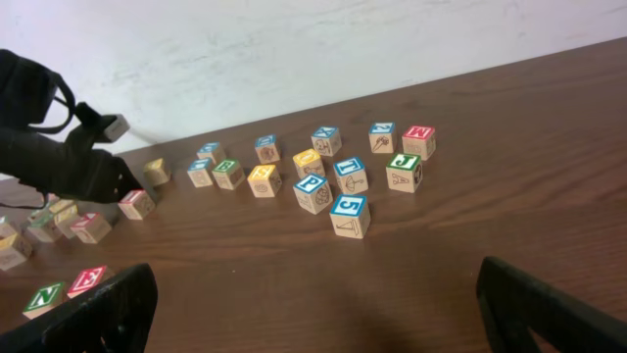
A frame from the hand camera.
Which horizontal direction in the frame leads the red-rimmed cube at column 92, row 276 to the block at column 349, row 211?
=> right
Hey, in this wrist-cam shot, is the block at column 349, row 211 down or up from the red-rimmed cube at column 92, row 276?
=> up
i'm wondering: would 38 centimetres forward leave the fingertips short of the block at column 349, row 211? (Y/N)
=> N
